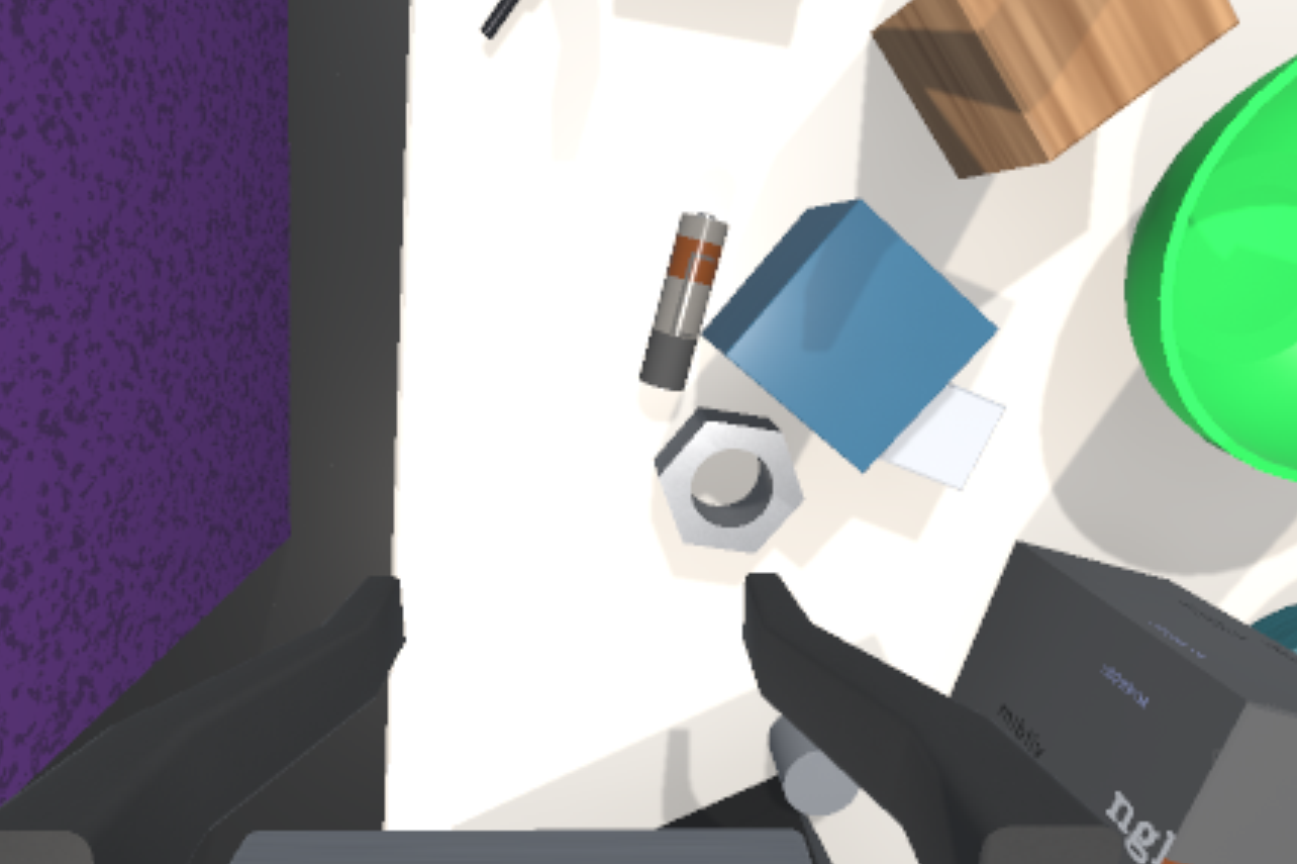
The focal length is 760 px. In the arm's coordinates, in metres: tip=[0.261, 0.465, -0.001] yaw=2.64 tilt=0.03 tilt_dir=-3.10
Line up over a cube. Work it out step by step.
Cube: at (850, 328)
Where the gripper would land: (582, 473)
Error right in the image ≈ 0.067 m
Error up in the image ≈ 0.050 m
Image right, in the arm's axes = (cos(yaw), sin(yaw)) = (cos(2.64), sin(2.64)) = (-0.877, 0.481)
Image up, in the arm's axes = (-sin(yaw), cos(yaw)) = (-0.481, -0.877)
Move = error right × image right + error up × image up = 0.067 × (-0.877, 0.481) + 0.050 × (-0.481, -0.877) = (-0.083, -0.012) m
New position = tip + move = (0.261, 0.465) + (-0.083, -0.012) = (0.178, 0.453) m
Distance to move = √((-0.083)² + (-0.012)²) = 0.084 m
Lined up before moving (within 0.02 m)? 0.084 ≥ 0.02, so no
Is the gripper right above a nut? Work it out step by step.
Nut: at (753, 507)
Where the gripper would land: (582, 473)
Error right in the image ≈ 0.053 m
Error up in the image ≈ -0.009 m
Image right, in the arm's axes = (cos(yaw), sin(yaw)) = (cos(2.64), sin(2.64)) = (-0.877, 0.481)
Image up, in the arm's axes = (-sin(yaw), cos(yaw)) = (-0.481, -0.877)
Move = error right × image right + error up × image up = 0.053 × (-0.877, 0.481) + (-0.009) × (-0.481, -0.877) = (-0.042, 0.033) m
New position = tip + move = (0.261, 0.465) + (-0.042, 0.033) = (0.219, 0.498) m
Distance to move = √((-0.042)² + 0.033²) = 0.053 m
Lined up (within 0.02 m)? 0.053 ≥ 0.02, so no
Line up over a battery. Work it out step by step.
Battery: at (683, 301)
Where the gripper would land: (582, 473)
Error right in the image ≈ 0.031 m
Error up in the image ≈ 0.054 m
Image right, in the arm's axes = (cos(yaw), sin(yaw)) = (cos(2.64), sin(2.64)) = (-0.877, 0.481)
Image up, in the arm's axes = (-sin(yaw), cos(yaw)) = (-0.481, -0.877)
Move = error right × image right + error up × image up = 0.031 × (-0.877, 0.481) + 0.054 × (-0.481, -0.877) = (-0.053, -0.032) m
New position = tip + move = (0.261, 0.465) + (-0.053, -0.032) = (0.208, 0.433) m
Distance to move = √((-0.053)² + (-0.032)²) = 0.062 m
Lined up before moving (within 0.02 m)? 0.062 ≥ 0.02, so no
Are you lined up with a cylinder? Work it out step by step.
Cylinder: at (807, 771)
Where the gripper would land: (582, 473)
Error right in the image ≈ 0.072 m
Error up in the image ≈ -0.095 m
Image right, in the arm's axes = (cos(yaw), sin(yaw)) = (cos(2.64), sin(2.64)) = (-0.877, 0.481)
Image up, in the arm's axes = (-sin(yaw), cos(yaw)) = (-0.481, -0.877)
Move = error right × image right + error up × image up = 0.072 × (-0.877, 0.481) + (-0.095) × (-0.481, -0.877) = (-0.017, 0.118) m
New position = tip + move = (0.261, 0.465) + (-0.017, 0.118) = (0.244, 0.583) m
Distance to move = √((-0.017)² + 0.118²) = 0.119 m
Lined up (within 0.02 m)? 0.119 ≥ 0.02, so no
